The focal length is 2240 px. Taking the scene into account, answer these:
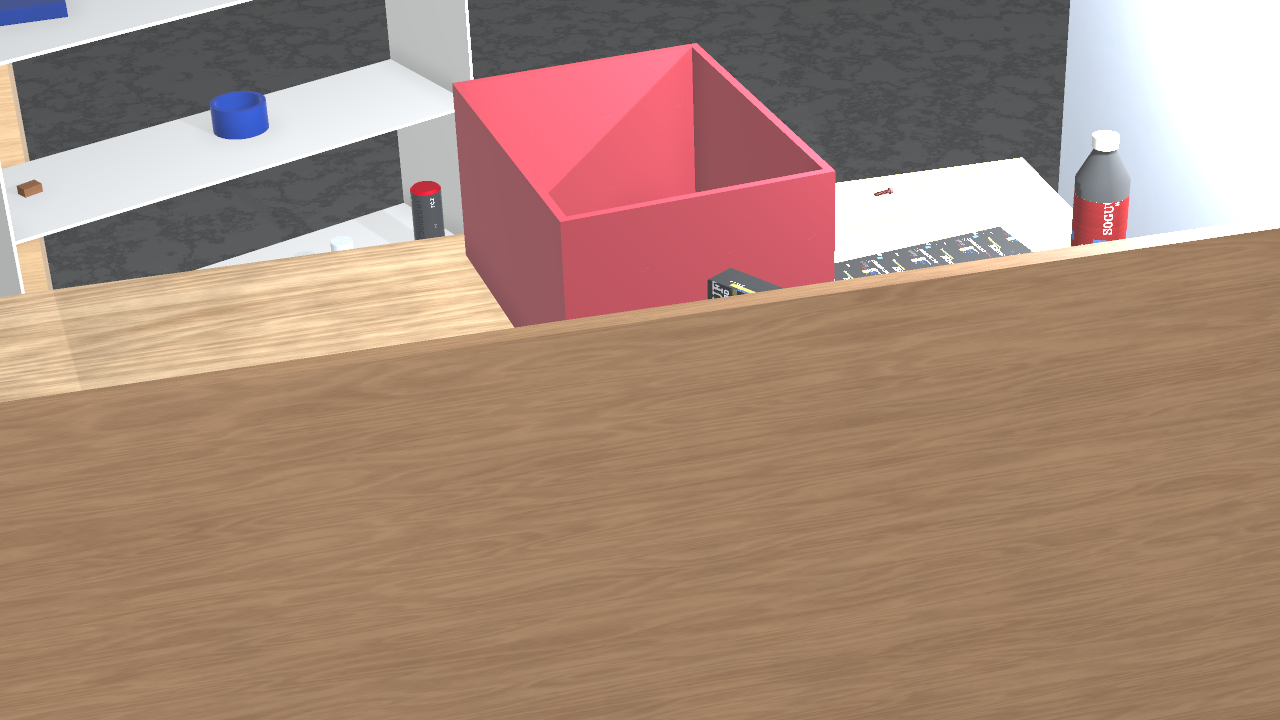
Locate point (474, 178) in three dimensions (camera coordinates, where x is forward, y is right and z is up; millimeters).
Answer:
(2549, -189, 207)

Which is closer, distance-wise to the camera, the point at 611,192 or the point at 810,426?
the point at 810,426

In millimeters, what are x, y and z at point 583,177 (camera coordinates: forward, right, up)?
(2665, -67, 218)

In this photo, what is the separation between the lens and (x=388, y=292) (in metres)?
2.59

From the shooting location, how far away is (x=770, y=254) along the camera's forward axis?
233.5 centimetres

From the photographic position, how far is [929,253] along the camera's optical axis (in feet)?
8.51

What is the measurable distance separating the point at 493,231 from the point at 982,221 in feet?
2.00

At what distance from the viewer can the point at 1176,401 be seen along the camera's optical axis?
6.262 feet

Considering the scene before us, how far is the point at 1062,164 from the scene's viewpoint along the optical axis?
2885mm

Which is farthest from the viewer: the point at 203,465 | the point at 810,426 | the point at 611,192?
the point at 611,192

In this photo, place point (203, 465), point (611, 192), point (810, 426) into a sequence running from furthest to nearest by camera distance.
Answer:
point (611, 192), point (810, 426), point (203, 465)

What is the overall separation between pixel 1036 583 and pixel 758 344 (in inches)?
14.88

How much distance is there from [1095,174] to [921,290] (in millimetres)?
770

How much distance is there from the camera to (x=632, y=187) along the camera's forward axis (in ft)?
8.84

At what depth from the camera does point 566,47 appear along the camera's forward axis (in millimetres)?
5504

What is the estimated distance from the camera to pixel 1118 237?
252.6 cm

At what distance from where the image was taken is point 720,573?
6.160 ft

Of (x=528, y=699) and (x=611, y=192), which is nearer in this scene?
(x=528, y=699)

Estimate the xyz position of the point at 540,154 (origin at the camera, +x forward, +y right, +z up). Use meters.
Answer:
(2.632, -0.117, 0.242)

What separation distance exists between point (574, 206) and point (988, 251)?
494mm

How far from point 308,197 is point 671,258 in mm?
2610

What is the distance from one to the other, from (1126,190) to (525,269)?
681 mm
